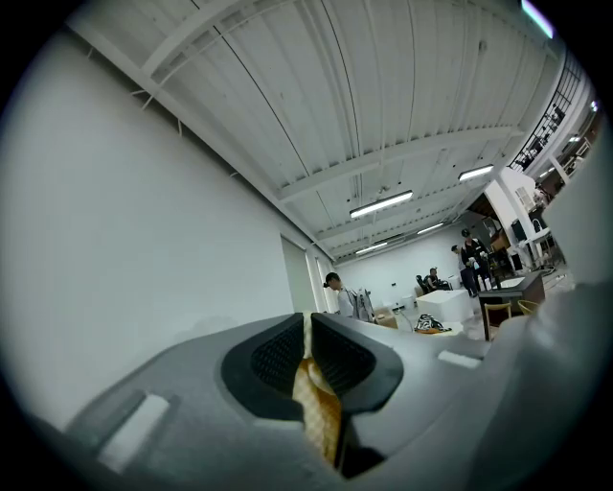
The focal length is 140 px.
Comparing point column 376, row 198 and point column 215, row 237, the smaller distance from the camera belongs to point column 215, row 237.
In this image, the depth of point column 237, row 179 is roughly 147.3 cm.
Of point column 206, row 263 and point column 433, row 217, the one sitting further away is point column 433, row 217.
The real-world distance between point column 433, row 217 and point column 355, row 114 is approximately 449.8 cm.
